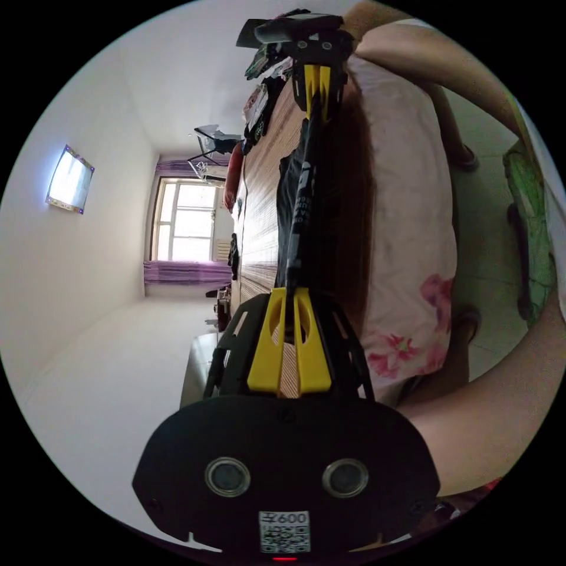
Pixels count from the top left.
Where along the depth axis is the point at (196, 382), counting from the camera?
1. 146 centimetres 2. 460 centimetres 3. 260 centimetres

3. 260 centimetres

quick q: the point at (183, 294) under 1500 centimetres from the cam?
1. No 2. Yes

2. Yes

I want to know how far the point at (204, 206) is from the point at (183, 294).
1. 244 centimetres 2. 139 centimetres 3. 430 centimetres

3. 430 centimetres

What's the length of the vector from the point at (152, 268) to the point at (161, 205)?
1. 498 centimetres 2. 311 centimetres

2. 311 centimetres

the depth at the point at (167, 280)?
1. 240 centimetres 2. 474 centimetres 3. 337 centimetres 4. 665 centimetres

4. 665 centimetres

